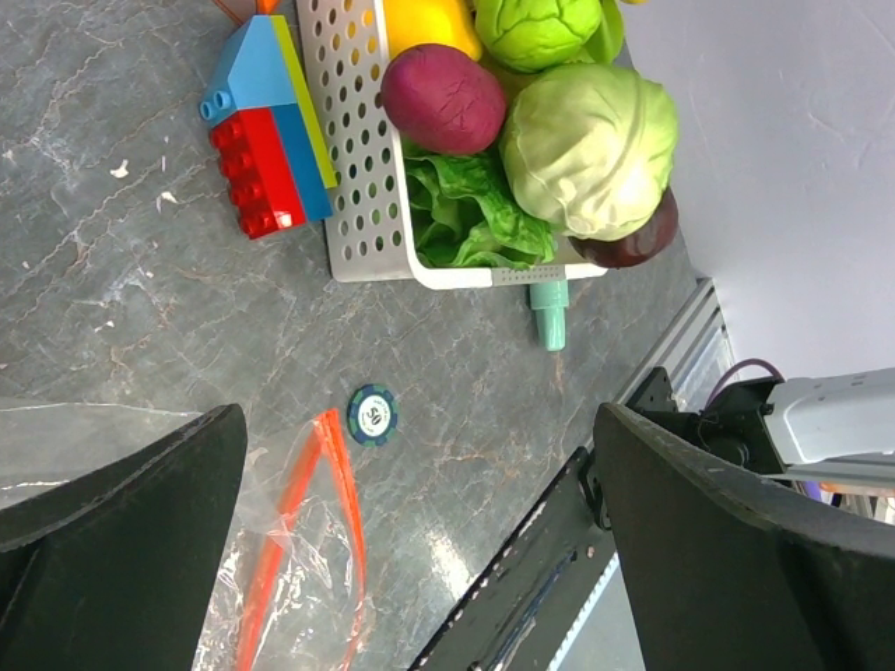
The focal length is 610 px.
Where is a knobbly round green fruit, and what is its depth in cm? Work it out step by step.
Location: (533, 31)
Opposite edges: (480, 36), (589, 36)
Apparent size = 589 - 480 = 109 px
True size ≈ 5.7 cm
Distance = focal length · true size / apparent size = 610 · 5.7 / 109 = 31.9 cm
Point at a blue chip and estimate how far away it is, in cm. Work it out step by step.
Location: (374, 415)
Opposite edges: (372, 385), (372, 445)
Apparent size = 445 - 385 = 60 px
True size ≈ 3.9 cm
Distance = focal length · true size / apparent size = 610 · 3.9 / 60 = 39.6 cm
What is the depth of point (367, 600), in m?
0.382
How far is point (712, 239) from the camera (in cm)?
78.5
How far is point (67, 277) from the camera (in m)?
0.277
